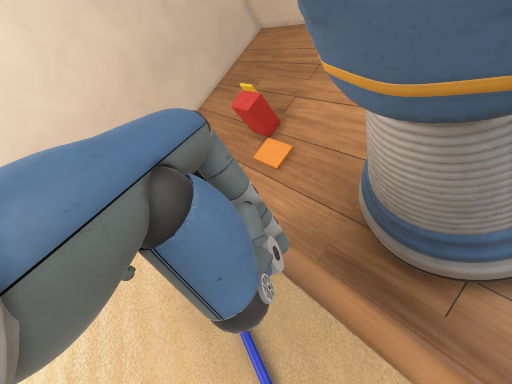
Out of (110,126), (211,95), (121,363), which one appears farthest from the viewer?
(211,95)

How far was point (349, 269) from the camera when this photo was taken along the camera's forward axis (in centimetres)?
103.5

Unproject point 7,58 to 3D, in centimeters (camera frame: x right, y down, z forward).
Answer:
(-146.2, -78.5, 155.8)

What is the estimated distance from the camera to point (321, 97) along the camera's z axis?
1.586 m

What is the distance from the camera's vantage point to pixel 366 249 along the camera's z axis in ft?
3.398

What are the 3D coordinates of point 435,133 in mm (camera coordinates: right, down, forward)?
(332, -108, 490)

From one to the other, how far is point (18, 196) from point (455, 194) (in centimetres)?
72.3

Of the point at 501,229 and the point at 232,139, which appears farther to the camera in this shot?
the point at 232,139

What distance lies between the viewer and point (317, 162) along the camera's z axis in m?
1.370

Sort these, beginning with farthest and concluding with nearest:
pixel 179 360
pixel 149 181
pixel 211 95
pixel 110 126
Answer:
pixel 211 95 → pixel 110 126 → pixel 179 360 → pixel 149 181

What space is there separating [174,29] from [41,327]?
7.949ft

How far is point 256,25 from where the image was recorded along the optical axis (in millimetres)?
2444

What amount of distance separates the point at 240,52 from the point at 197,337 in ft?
8.385

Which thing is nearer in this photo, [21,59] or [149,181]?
[149,181]

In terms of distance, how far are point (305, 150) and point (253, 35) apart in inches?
63.59

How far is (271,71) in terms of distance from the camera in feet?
6.648

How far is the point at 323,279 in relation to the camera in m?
0.319

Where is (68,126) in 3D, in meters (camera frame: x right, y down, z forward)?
(-1.315, -0.459, 1.857)

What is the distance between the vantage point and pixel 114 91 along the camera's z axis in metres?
1.948

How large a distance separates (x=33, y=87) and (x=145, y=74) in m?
0.706

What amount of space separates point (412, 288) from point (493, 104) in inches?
28.41

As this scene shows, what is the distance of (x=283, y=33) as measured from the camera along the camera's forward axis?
2.205 meters
